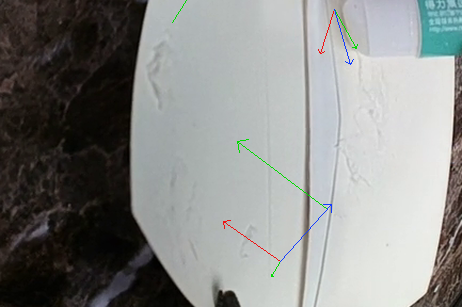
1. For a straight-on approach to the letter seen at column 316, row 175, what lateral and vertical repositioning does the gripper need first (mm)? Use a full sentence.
Relative to where the gripper currently aims, the letter seen at column 316, row 175 lies 31 millimeters right and 24 millimeters up.
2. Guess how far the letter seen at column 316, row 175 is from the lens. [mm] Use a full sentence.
The depth of the letter seen at column 316, row 175 is 111 millimeters.
